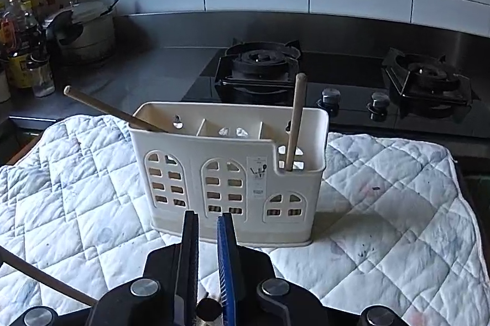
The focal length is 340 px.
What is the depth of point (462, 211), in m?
0.349
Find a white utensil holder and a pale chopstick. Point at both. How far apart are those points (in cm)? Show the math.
White utensil holder: at (218, 161), depth ≈ 31.7 cm
Pale chopstick: at (144, 126), depth ≈ 32.0 cm
Difference across the image ≈ 7.7 cm
Depth difference = 32.0 - 31.7 = 0.3 cm
Straight-line distance = sqrt(difference across the image^2 + depth difference^2) = sqrt(7.7^2 + 0.3^2) = 7.7 cm
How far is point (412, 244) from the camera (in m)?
0.333
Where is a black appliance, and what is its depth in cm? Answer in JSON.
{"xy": [399, 94], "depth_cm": 70.7}
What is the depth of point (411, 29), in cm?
85.2
